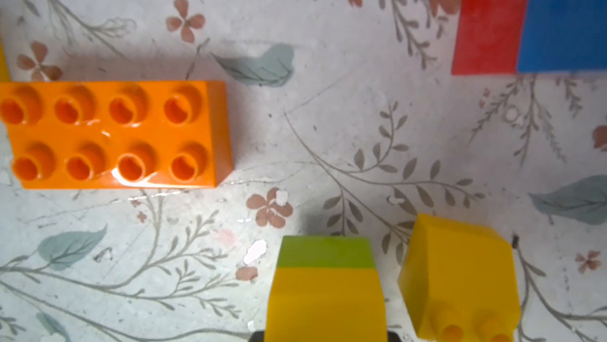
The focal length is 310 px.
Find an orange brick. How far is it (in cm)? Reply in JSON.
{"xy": [94, 134], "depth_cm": 9.6}
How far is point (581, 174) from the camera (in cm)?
11.8
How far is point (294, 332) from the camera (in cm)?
8.0
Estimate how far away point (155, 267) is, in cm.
12.9
